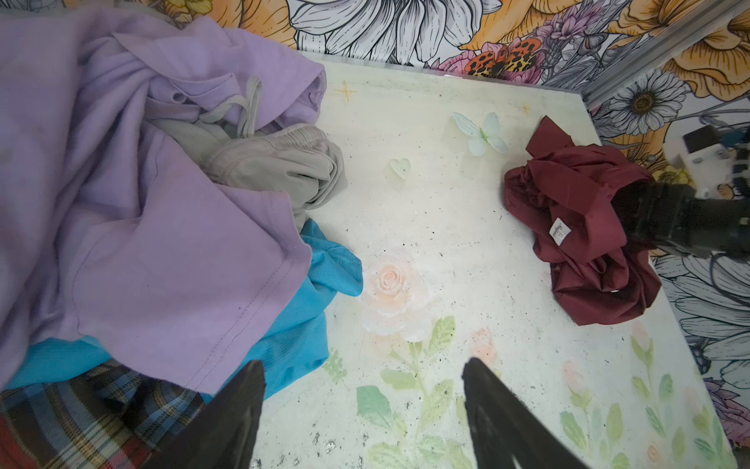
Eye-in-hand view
**Question:** The pale grey garment located at (290, 162): offset from the fingertips, in the hand frame?
a) left 64 mm, down 31 mm, forward 170 mm b) left 64 mm, up 31 mm, forward 170 mm c) right 64 mm, down 31 mm, forward 170 mm d) right 64 mm, up 31 mm, forward 170 mm
**Answer:** b

**Question:** Q: lateral offset of the cloth located at (566, 184) from the end effector's fingertips.
a) left 276 mm b) right 276 mm
**Answer:** b

**Question:** The lilac garment located at (162, 262) - right of the hand or not?
a) No b) Yes
**Answer:** a

**Question:** Estimate the left/right move needed to align the gripper with the small white label located at (558, 231).
a) right 279 mm b) left 279 mm
**Answer:** a

**Question:** If the end effector travels 400 mm straight along where it's pointed, does it stop short of the cloth located at (566, 184)?
a) No b) Yes
**Answer:** a

**Question:** What is the depth gap between the gripper fingertips and the small white label located at (558, 231), along the approach direction only?
a) 169 mm b) 267 mm
**Answer:** b

